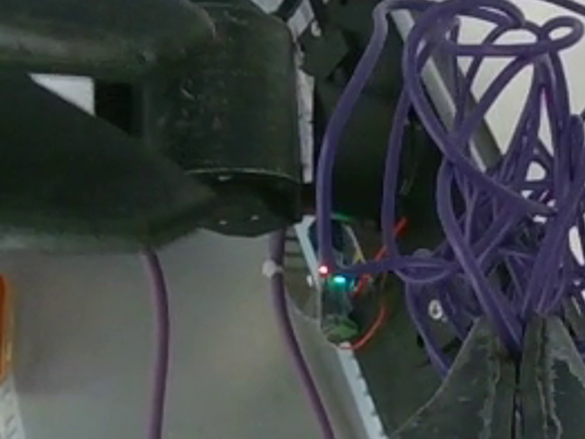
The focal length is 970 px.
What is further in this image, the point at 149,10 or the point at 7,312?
the point at 7,312

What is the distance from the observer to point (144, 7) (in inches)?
4.85

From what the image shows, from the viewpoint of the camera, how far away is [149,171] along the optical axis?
15.2cm

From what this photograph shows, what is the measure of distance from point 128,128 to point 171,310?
27.0 centimetres

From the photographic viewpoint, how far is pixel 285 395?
1.740 ft

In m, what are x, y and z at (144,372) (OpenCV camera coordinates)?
(-0.088, 0.097, 0.649)

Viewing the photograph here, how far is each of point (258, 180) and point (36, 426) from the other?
0.46 metres

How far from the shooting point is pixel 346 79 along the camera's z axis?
0.49m

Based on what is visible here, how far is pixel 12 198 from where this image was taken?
0.14 metres

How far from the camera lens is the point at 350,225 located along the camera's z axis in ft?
1.54

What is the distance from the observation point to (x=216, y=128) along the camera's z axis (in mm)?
367

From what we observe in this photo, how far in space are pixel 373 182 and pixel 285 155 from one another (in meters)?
0.07

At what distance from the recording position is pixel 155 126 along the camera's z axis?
14.58 inches

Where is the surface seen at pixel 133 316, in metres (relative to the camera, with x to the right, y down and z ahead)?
(-0.097, 0.063, 0.666)

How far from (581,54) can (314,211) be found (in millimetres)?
134

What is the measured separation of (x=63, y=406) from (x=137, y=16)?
64.7 cm

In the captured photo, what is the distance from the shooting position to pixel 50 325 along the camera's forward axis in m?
0.76

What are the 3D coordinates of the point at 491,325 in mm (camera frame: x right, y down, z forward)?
(28, 15, 134)

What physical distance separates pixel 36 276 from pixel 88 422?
13.4cm
